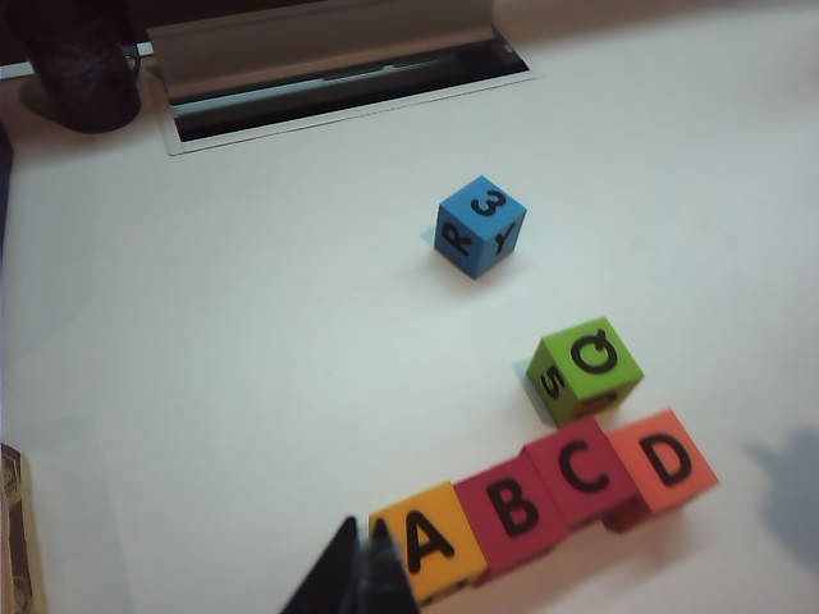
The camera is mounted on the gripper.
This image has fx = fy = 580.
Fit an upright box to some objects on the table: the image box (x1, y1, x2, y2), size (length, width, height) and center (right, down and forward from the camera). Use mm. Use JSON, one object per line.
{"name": "blue letter block", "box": [435, 177, 526, 278], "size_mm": [55, 55, 50], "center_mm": [56, -60, 475]}

